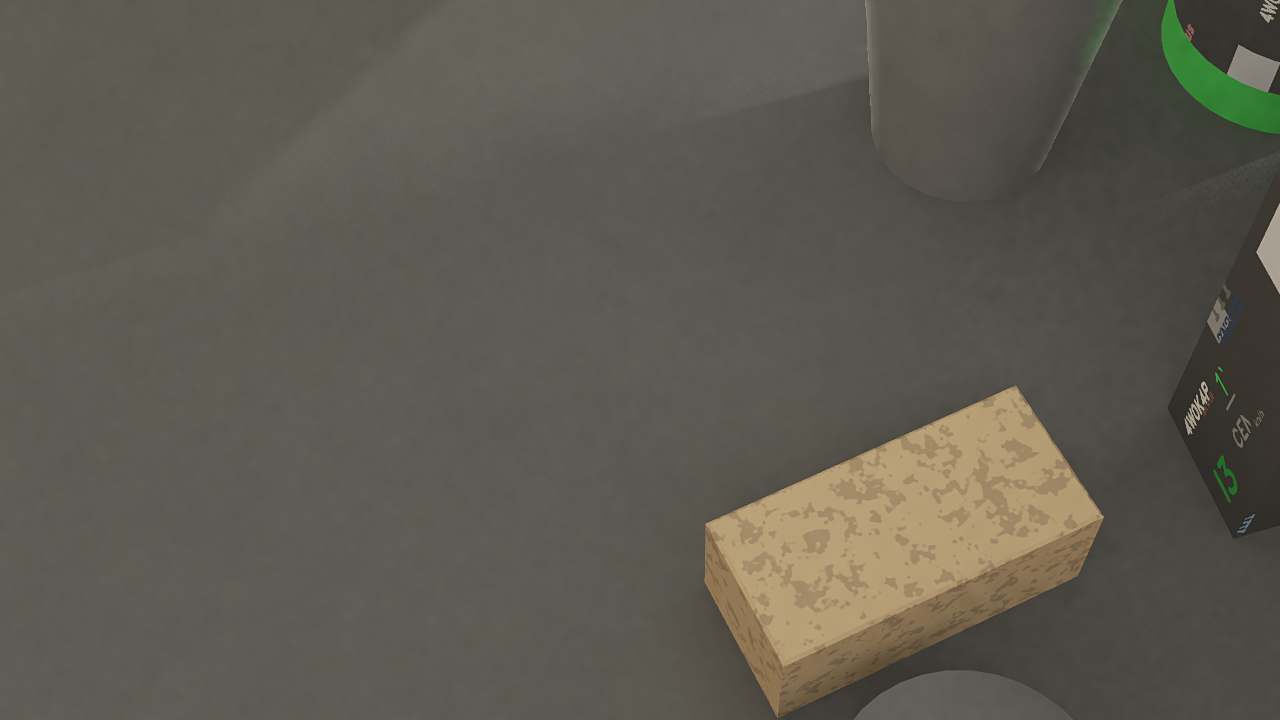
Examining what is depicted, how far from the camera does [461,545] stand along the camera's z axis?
420 millimetres

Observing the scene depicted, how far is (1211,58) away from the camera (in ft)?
1.523

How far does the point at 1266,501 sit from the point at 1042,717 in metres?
0.072

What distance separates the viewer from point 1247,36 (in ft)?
1.476

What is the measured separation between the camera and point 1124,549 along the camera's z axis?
0.416 metres

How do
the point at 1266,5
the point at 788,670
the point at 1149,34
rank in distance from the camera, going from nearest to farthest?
the point at 788,670 < the point at 1266,5 < the point at 1149,34

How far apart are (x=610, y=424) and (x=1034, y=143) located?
0.402ft

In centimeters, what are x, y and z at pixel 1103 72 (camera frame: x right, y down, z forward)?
(12.1, -7.5, 48.4)

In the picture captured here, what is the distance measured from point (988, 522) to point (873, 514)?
0.024 m

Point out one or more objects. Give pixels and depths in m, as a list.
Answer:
- box [898, 549]: 0.382 m

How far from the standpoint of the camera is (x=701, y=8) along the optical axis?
498 millimetres

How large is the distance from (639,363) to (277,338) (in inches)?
3.47

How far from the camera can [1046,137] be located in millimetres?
448

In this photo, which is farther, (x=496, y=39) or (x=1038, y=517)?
(x=496, y=39)

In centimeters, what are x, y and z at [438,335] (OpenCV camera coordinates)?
(-4.9, -0.6, 44.8)

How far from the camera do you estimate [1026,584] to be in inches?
15.73

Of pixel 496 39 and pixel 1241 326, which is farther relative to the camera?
pixel 496 39

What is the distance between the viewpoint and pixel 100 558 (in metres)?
0.421
